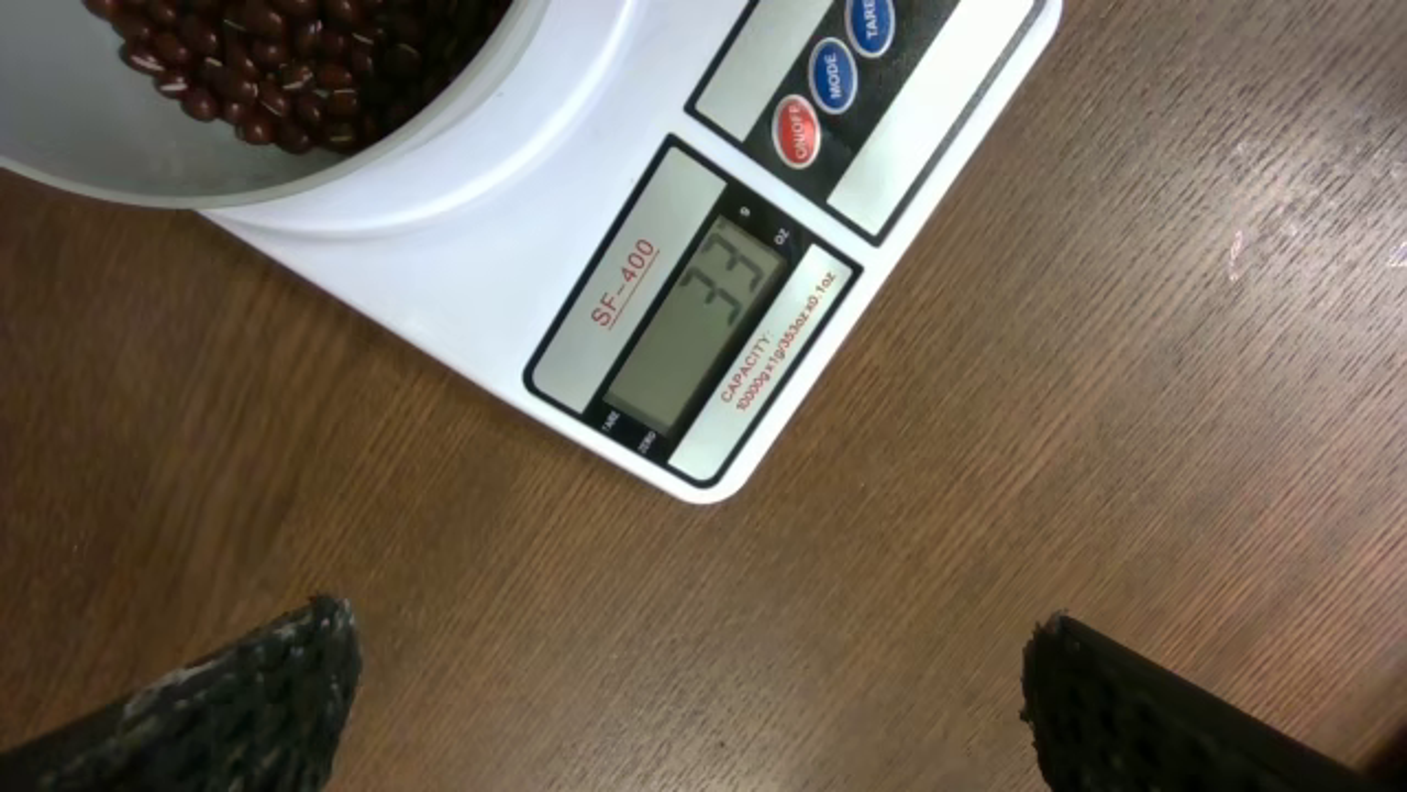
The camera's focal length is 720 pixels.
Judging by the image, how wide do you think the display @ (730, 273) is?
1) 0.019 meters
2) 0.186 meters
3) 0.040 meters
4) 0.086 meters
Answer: 1) 0.019 meters
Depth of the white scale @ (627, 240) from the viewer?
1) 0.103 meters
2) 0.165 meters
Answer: 2) 0.165 meters
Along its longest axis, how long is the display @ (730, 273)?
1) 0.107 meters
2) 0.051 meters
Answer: 2) 0.051 meters
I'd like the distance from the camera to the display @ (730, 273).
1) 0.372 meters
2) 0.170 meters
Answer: 2) 0.170 meters
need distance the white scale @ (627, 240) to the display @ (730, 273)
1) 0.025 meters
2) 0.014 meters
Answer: 1) 0.025 meters
